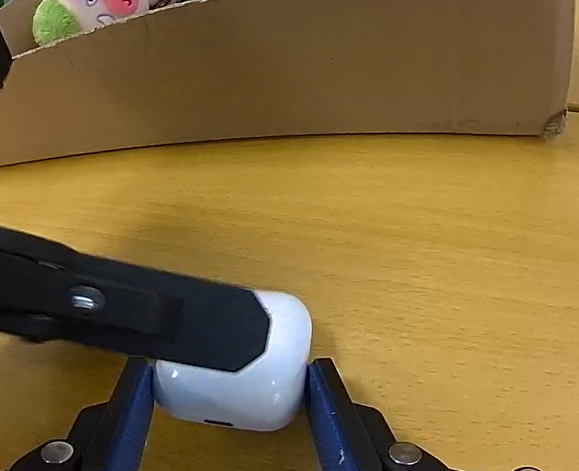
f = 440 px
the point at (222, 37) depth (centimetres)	17.2
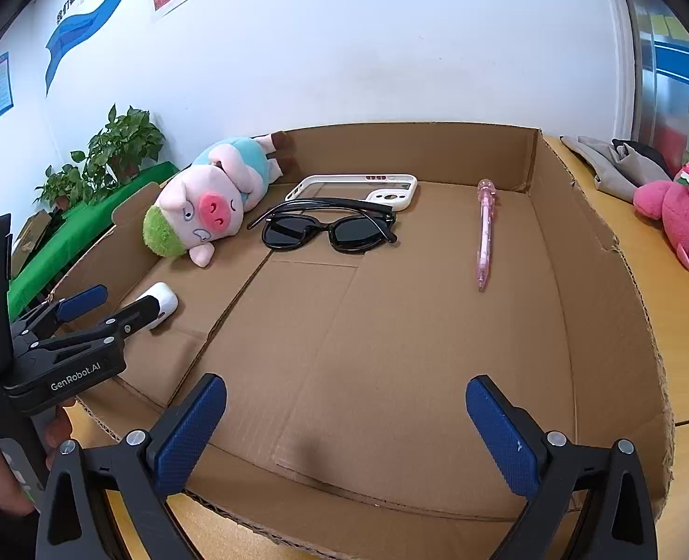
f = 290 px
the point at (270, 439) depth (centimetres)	14.4
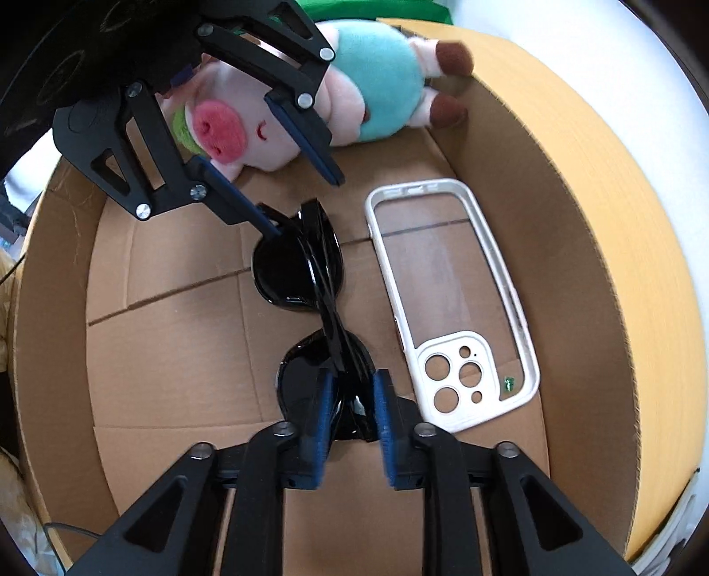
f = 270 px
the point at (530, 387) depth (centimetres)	13.7
